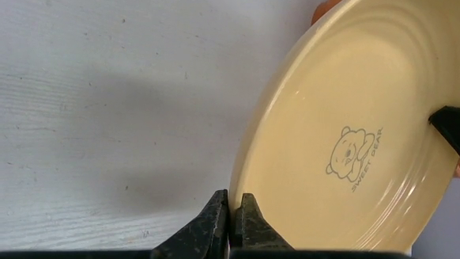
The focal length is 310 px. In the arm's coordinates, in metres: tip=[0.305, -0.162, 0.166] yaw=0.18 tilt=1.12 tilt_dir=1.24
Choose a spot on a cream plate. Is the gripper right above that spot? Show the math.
Cream plate: at (343, 161)
Going straight down, the gripper lands at: (114, 186)
Gap right in the image ≈ 0.072 m
Gap up in the image ≈ 0.018 m
Image right, in the arm's axes = (cos(yaw), sin(yaw)) = (cos(0.18), sin(0.18)) = (0.984, 0.179)
Image up, in the arm's axes = (-sin(yaw), cos(yaw)) = (-0.179, 0.984)
Move = gap right × image right + gap up × image up = 0.072 × (0.984, 0.179) + 0.018 × (-0.179, 0.984) = (0.068, 0.031) m
Target = tip + move = (0.305, -0.162) + (0.068, 0.031) = (0.373, -0.131) m
Length of the move = √(0.068² + 0.031²) = 0.075 m
Lined up (within 0.02 m)? 0.075 ≥ 0.02, so no
